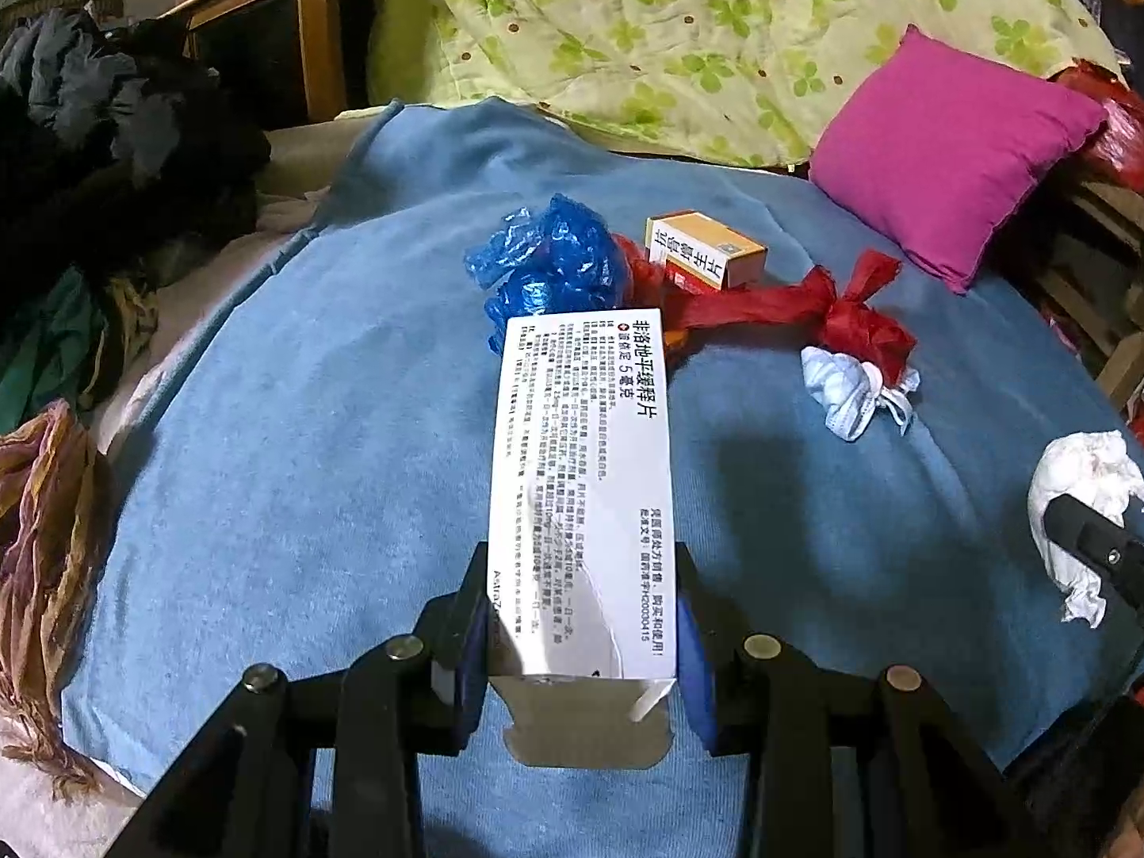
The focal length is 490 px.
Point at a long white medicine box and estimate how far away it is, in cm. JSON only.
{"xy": [581, 475], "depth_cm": 11.3}
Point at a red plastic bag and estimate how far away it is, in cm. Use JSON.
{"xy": [783, 304], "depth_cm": 26.6}
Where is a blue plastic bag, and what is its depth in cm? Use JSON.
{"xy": [549, 269], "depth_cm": 24.2}
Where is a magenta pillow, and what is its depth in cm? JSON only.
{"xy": [950, 150], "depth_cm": 37.6}
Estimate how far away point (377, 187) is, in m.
0.502
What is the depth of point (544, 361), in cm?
13.1
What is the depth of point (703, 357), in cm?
29.7
